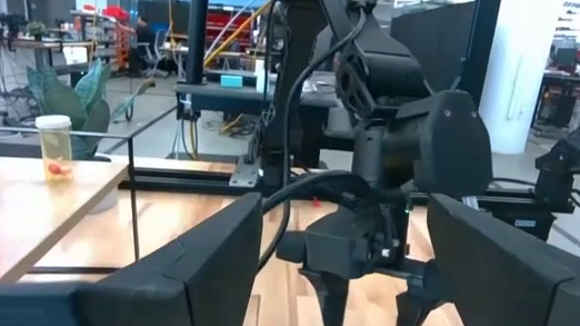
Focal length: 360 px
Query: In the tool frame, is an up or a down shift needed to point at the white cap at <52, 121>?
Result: down
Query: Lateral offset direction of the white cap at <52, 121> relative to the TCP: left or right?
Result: left
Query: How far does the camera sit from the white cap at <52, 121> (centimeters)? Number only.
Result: 33.4
